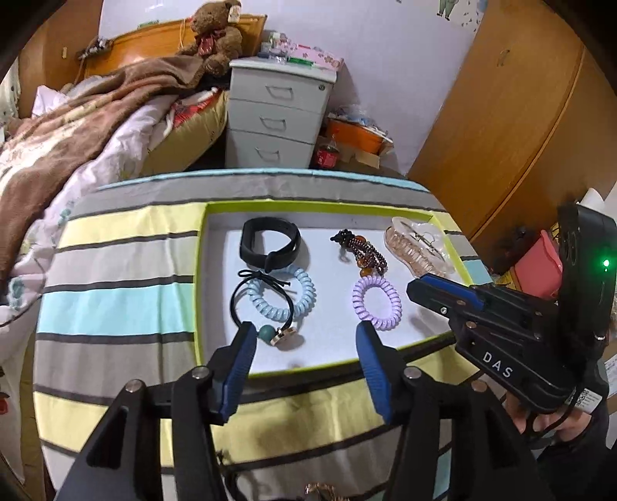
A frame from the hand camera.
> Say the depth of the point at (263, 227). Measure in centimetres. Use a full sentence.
In camera coordinates, the point at (263, 227) has a depth of 23.2 centimetres.
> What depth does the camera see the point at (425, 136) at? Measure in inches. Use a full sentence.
Looking through the camera, the point at (425, 136) is about 45.1 inches away.
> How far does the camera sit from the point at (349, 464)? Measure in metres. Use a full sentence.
The camera is separated from the point at (349, 464) by 0.127 metres.
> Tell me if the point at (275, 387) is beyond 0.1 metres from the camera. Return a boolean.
True
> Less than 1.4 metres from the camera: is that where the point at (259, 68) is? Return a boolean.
True
